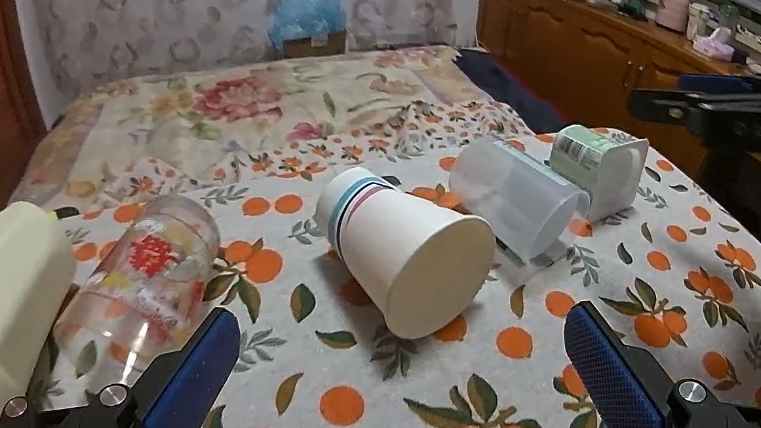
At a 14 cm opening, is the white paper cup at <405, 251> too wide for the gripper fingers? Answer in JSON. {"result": false}
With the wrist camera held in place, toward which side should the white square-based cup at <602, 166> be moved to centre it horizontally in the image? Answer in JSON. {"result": "left"}
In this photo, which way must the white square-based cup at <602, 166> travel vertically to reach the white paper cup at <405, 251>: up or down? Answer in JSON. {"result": "down"}
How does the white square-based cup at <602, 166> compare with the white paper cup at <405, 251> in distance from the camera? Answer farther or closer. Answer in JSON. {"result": "farther"}
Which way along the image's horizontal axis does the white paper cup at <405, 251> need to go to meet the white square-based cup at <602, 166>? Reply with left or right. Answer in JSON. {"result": "right"}
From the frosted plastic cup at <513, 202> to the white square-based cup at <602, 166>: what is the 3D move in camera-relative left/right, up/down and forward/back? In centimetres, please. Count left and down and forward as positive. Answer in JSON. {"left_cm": -7.6, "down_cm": -2.5, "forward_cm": 2.7}
